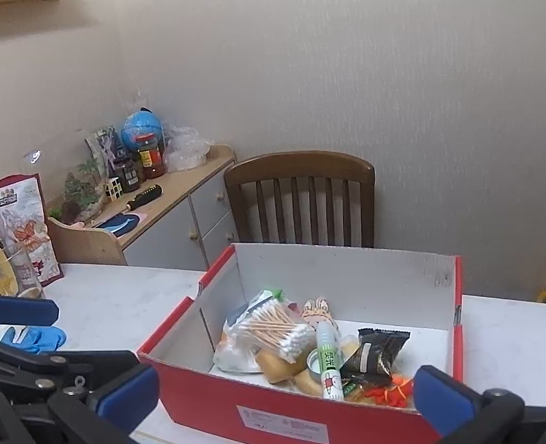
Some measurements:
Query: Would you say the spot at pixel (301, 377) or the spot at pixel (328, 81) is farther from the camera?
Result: spot at pixel (328, 81)
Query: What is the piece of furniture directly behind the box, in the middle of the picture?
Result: A wooden chair
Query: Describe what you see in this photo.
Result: An open red and white box holding assorted small items, including a bag of cotton swabs and a black packet, sits on a pale table. Behind it are a wooden chair and a cabinet with jars, bags and other things on top, against a plain wall. Parts of a black gripper with blue pads show at the lower edges.
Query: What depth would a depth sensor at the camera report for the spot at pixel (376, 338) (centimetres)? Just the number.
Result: 37.0
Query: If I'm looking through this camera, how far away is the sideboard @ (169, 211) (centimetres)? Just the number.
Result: 93.5
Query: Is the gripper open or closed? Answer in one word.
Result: Open
